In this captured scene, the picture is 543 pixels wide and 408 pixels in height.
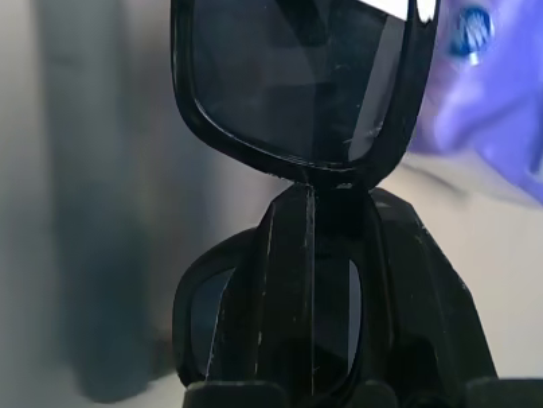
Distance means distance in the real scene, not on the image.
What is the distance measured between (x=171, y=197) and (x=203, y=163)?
0.018 meters

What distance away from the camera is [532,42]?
0.233 metres

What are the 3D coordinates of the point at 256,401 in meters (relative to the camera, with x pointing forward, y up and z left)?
(0.062, -0.022, 0.002)

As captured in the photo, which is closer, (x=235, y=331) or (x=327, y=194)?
(x=235, y=331)

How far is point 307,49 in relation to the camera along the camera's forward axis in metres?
0.107

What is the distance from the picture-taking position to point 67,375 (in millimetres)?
201

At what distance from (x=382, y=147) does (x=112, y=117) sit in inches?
3.29

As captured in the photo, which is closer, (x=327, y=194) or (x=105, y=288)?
(x=327, y=194)

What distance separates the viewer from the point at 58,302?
189 millimetres

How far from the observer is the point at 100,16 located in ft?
0.474

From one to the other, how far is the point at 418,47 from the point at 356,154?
26mm

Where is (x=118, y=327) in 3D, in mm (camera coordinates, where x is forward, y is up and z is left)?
(178, -40, 50)

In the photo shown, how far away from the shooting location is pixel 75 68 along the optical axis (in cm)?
14.7

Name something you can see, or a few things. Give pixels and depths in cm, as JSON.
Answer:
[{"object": "black sunglasses", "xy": [308, 38], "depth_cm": 10.7}]

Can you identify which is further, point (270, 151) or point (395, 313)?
point (270, 151)

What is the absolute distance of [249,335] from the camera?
8.4 cm

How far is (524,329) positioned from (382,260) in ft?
1.452

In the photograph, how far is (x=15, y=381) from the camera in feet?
0.619
